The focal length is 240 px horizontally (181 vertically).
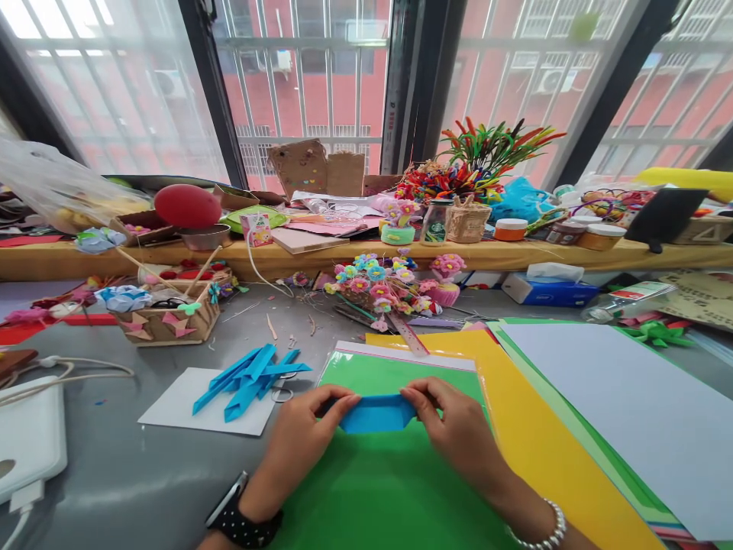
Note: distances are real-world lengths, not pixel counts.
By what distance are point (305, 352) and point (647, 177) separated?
61.26 inches

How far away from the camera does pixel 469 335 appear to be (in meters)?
0.428

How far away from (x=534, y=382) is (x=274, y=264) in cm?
52.9

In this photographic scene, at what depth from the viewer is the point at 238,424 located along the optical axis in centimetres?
26.5

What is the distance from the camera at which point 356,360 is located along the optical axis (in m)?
0.362

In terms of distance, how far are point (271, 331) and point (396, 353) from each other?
21.9cm

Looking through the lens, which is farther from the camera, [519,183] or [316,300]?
[519,183]

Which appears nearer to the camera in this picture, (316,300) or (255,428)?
(255,428)

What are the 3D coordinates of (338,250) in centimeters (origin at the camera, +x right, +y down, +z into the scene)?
(-6.1, -6.8, 49.8)

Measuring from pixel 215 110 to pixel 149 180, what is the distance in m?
0.408

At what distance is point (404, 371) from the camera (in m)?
0.342

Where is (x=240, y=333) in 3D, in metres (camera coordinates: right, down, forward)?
(-0.219, 0.135, 0.408)

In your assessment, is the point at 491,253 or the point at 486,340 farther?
the point at 491,253

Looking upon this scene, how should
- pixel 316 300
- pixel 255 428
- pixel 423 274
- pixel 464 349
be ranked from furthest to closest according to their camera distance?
1. pixel 423 274
2. pixel 316 300
3. pixel 464 349
4. pixel 255 428

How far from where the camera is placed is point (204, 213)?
47.3 centimetres

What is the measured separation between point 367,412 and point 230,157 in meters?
1.158

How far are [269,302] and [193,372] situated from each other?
0.690 ft

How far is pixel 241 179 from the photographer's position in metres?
0.957

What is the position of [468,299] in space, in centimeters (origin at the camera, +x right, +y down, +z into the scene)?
(23.9, 7.7, 59.4)

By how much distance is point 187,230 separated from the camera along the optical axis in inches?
19.44

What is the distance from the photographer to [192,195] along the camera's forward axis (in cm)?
43.5

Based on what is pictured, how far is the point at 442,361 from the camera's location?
0.366m

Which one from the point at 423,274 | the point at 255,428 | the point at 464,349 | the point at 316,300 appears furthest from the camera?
the point at 423,274
